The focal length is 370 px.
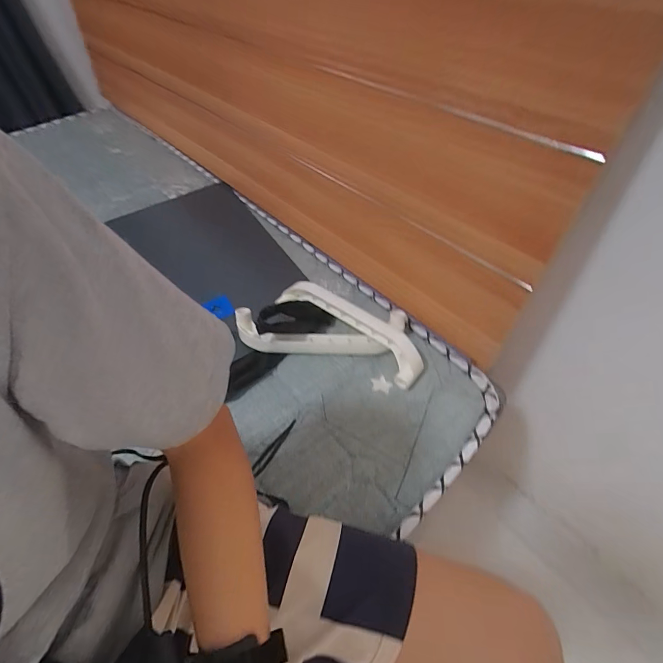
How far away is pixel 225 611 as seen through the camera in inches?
10.61

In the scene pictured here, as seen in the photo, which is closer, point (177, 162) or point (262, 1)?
point (262, 1)

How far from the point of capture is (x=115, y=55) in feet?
3.439

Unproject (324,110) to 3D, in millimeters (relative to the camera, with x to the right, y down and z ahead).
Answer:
(-11, -365, 617)

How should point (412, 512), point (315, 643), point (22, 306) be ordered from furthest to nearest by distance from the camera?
point (412, 512) → point (315, 643) → point (22, 306)

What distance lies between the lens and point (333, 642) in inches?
13.16

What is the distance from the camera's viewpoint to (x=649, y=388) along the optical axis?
635mm

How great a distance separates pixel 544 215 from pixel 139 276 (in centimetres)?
43.1

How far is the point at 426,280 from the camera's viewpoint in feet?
2.076

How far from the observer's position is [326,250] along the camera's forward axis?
796mm

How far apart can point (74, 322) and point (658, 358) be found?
0.769 m

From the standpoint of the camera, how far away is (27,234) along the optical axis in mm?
160

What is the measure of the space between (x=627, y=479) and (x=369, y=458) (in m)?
0.574

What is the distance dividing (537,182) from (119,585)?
58.4 centimetres

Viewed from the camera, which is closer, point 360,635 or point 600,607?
point 360,635

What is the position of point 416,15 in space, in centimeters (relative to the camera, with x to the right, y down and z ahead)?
(11.4, -42.1, 49.9)

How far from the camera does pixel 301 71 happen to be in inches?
23.92

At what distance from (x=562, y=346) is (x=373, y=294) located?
1.135 feet

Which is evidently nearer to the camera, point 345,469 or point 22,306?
point 22,306

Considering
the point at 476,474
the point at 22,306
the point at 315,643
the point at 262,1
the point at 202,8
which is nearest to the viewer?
the point at 22,306

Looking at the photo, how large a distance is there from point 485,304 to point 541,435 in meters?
0.402

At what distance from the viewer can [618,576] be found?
776mm

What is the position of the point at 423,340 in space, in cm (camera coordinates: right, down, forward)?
(16.7, 1.7, 67.5)
